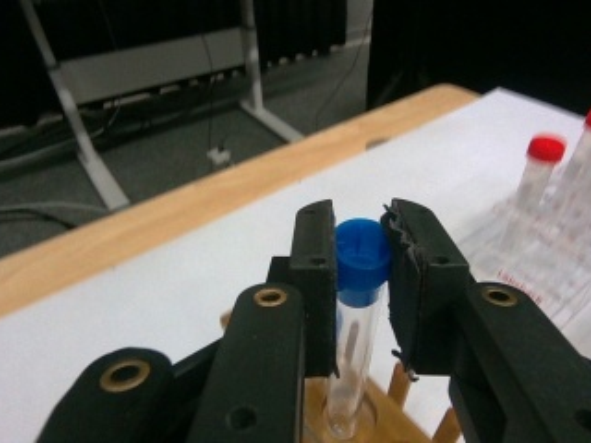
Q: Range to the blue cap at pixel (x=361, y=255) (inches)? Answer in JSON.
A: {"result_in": 3.4}
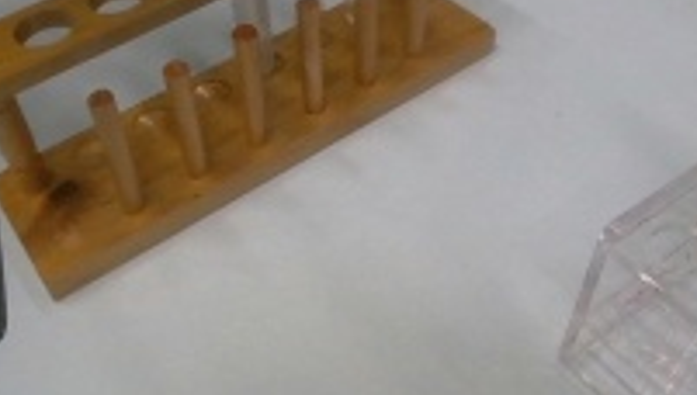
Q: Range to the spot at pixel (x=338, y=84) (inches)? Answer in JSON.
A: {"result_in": 13.7}
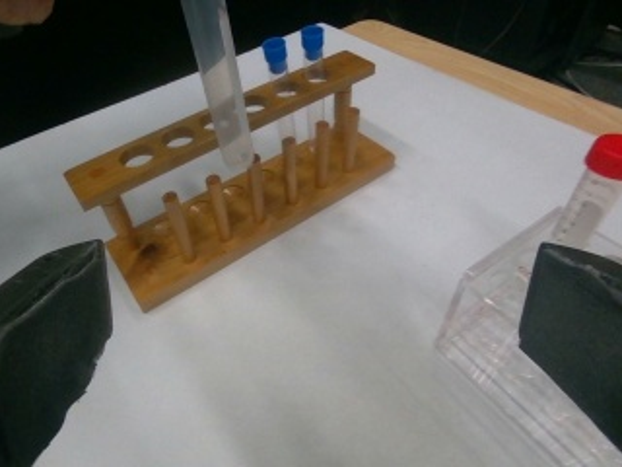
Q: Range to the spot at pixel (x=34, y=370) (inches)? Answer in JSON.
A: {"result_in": 2.3}
